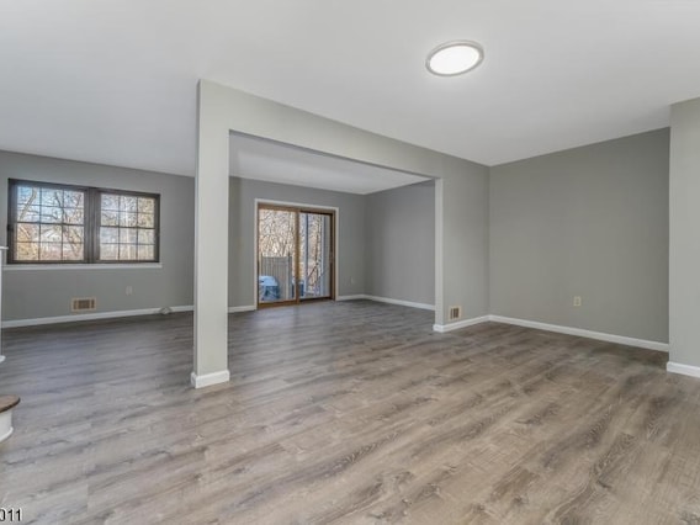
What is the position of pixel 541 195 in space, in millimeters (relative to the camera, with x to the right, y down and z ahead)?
(2693, -945, 4744)

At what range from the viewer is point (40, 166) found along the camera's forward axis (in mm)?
4890

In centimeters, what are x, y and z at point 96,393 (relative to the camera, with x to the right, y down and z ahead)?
(-192, 100, 260)

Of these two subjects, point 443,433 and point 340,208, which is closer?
point 443,433

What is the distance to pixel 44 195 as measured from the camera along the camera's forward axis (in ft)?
16.4

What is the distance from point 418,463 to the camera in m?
1.75

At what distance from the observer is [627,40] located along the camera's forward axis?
218 centimetres

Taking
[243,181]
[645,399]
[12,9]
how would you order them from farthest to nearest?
[243,181], [645,399], [12,9]

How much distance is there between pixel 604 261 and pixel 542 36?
3119mm

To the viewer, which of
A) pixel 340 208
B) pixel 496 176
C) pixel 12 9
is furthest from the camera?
pixel 340 208

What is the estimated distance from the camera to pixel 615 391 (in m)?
2.66

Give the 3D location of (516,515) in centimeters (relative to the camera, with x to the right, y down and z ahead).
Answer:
(69, 104, 140)

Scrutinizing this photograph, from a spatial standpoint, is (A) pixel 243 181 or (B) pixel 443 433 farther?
(A) pixel 243 181

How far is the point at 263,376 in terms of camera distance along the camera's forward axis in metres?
2.96

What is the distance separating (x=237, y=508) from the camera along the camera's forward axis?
1.44 meters

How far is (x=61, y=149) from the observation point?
4.63m

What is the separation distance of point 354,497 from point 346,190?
641cm

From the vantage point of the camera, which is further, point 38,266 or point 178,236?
point 178,236

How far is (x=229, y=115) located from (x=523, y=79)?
93.6 inches

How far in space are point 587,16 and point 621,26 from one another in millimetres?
279

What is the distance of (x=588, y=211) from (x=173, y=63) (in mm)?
4756

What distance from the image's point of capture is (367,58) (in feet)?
7.91

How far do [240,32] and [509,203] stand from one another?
4313mm
